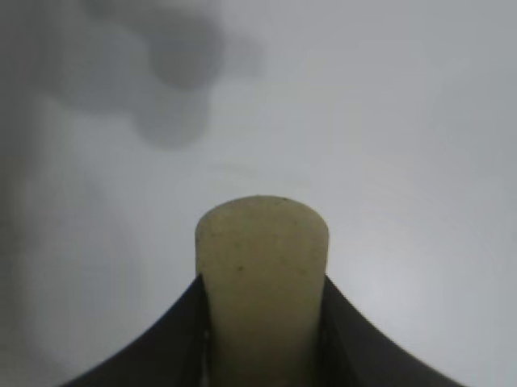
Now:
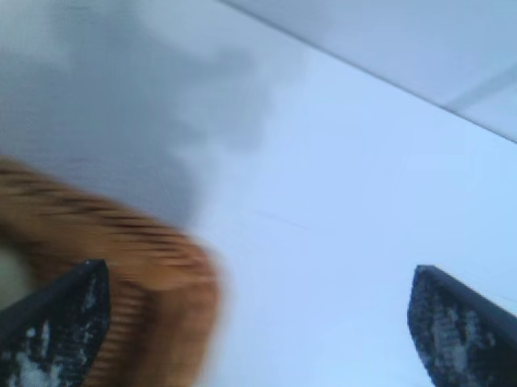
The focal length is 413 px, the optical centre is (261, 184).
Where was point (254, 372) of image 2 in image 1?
[76, 206]
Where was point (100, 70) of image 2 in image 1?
out of view
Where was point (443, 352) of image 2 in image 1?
on the gripper
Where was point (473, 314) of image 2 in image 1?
on the gripper
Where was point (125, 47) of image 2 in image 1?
out of view
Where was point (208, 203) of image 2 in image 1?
out of view
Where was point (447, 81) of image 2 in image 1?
out of view
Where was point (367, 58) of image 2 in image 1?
out of view
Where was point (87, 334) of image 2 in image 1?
on the gripper
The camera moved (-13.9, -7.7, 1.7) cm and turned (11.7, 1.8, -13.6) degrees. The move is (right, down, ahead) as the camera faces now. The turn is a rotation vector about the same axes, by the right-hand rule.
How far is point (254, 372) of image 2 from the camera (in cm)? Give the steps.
Same point in image 1: (76, 206)
Lens distortion: small
With the camera's turn undone = (76, 206) rotated by (-11.7, -1.8, 13.6) degrees = (46, 245)
Parallax in x = 46 − 254 = -208 px
Pixels from centre = 46 − 261 = -215 px
Depth = (focal length × move right − pixels from centre × move ahead) / parallax = (413 × (-13.9) − (-215) × 1.7) / (-208) = (-5740.7 − (-365.5)) / (-208) = -5375.2 / (-208) = 25.8 cm
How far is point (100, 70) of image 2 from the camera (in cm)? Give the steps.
Same point in image 1: out of view, so can't triangulate
Depth by eye ≈ 27.7 cm
